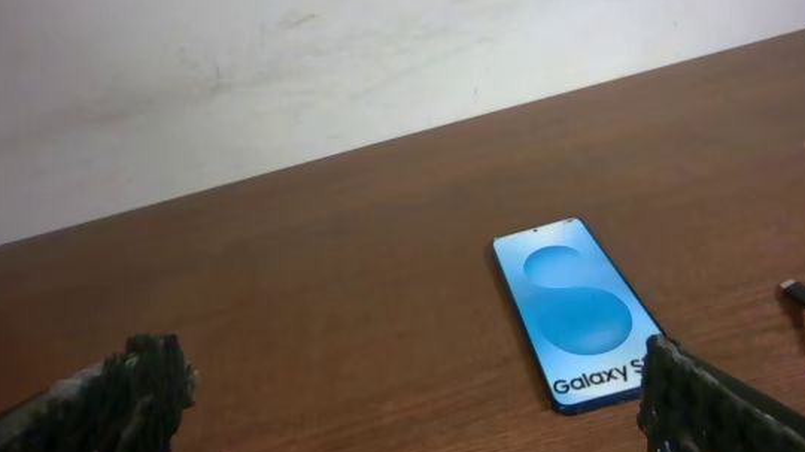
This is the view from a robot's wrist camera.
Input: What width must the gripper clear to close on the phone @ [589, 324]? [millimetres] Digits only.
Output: 75
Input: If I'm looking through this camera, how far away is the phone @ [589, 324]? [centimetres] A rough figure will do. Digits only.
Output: 30
